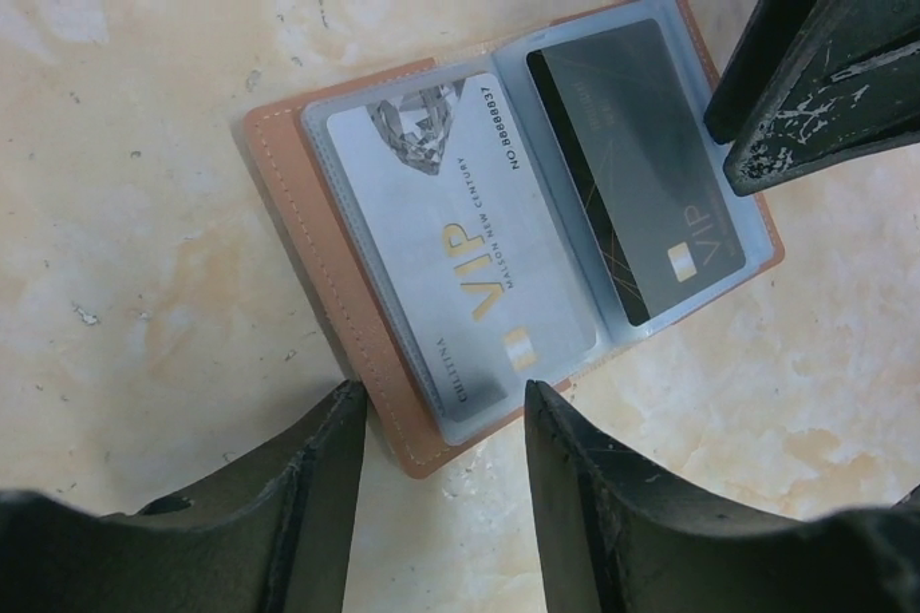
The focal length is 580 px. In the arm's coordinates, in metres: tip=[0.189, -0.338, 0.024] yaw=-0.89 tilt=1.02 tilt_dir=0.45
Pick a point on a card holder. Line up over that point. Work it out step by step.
Card holder: at (518, 220)
Where the gripper would land: (441, 396)
Gap right in the picture ≈ 0.022 m
Gap up in the picture ≈ 0.049 m
Picture right, in the arm's axes = (cos(yaw), sin(yaw)) = (cos(-0.89), sin(-0.89)) = (0.629, -0.777)
Picture up, in the arm's axes = (-sin(yaw), cos(yaw)) = (0.777, 0.629)
Move = gap right × picture right + gap up × picture up = 0.022 × (0.629, -0.777) + 0.049 × (0.777, 0.629) = (0.052, 0.014) m
New position = tip + move = (0.189, -0.338) + (0.052, 0.014) = (0.241, -0.324) m
Length of the move = √(0.052² + 0.014²) = 0.054 m
Lined up before moving (within 0.02 m)? 0.054 ≥ 0.02, so no
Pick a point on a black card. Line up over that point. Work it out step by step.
Black card: at (605, 76)
Where the gripper would land: (441, 396)
Gap right in the picture ≈ 0.050 m
Gap up in the picture ≈ 0.096 m
Picture right, in the arm's axes = (cos(yaw), sin(yaw)) = (cos(-0.89), sin(-0.89)) = (0.629, -0.777)
Picture up, in the arm's axes = (-sin(yaw), cos(yaw)) = (0.777, 0.629)
Move = gap right × picture right + gap up × picture up = 0.050 × (0.629, -0.777) + 0.096 × (0.777, 0.629) = (0.106, 0.022) m
New position = tip + move = (0.189, -0.338) + (0.106, 0.022) = (0.295, -0.316) m
Length of the move = √(0.106² + 0.022²) = 0.108 m
Lined up before moving (within 0.02 m)? 0.108 ≥ 0.02, so no
